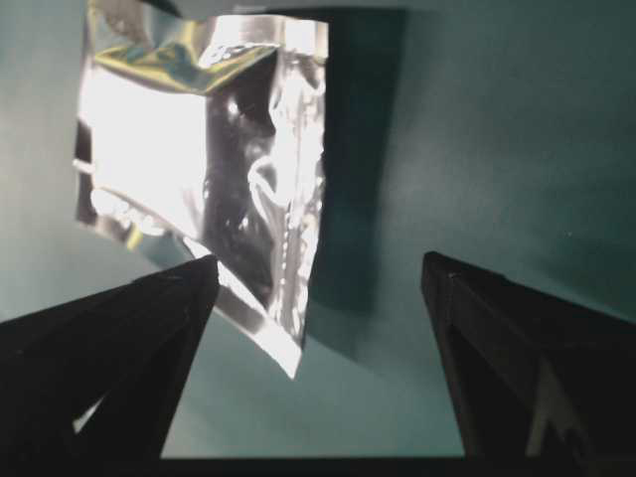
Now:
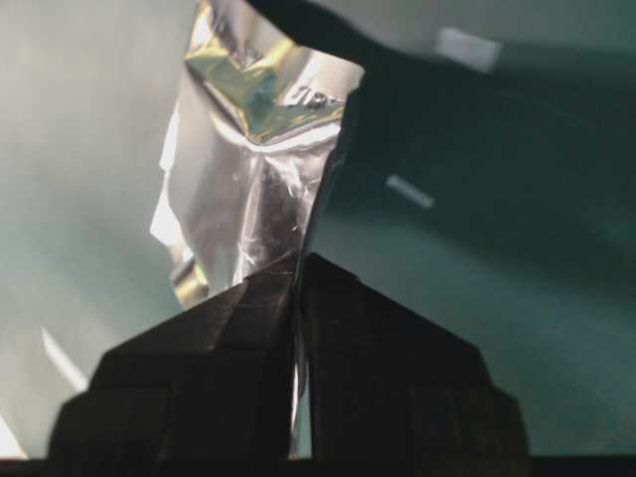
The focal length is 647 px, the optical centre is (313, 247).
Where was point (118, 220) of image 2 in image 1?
[68, 236]
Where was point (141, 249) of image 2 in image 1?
[86, 255]
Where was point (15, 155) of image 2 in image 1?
out of view
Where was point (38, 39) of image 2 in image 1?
out of view
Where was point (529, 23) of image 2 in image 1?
out of view
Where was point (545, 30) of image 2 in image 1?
out of view
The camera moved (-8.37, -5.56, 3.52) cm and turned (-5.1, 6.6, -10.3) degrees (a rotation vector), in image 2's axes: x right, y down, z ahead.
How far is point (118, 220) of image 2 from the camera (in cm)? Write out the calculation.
Match in image 1: (68, 236)
Lens distortion: small
Corrected for the turn = (68, 236) rotated by (5.1, -6.6, 10.3) degrees = (-12, 123)
Parallax in x = -12 − 118 = -130 px
Pixels from centre = -12 − 313 = -325 px
Depth = (focal length × move right − pixels from centre × move ahead) ÷ parallax = (647 × (-8.37) − (-325) × 3.52) ÷ (-130) = (-5415.39 − (-1144)) ÷ (-130) = -4271.39 ÷ (-130) = 32.9 cm
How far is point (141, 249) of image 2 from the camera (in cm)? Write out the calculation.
Match in image 1: (86, 255)
Lens distortion: small
Corrected for the turn = (86, 255) rotated by (5.1, -6.6, 10.3) degrees = (5, 147)
Parallax in x = 5 − 141 = -136 px
Pixels from centre = 5 − 313 = -308 px
Depth = (focal length × move right − pixels from centre × move ahead) ÷ parallax = (647 × (-8.37) − (-308) × 3.52) ÷ (-136) = (-5415.39 − (-1084.16)) ÷ (-136) = -4331.23 ÷ (-136) = 31.8 cm
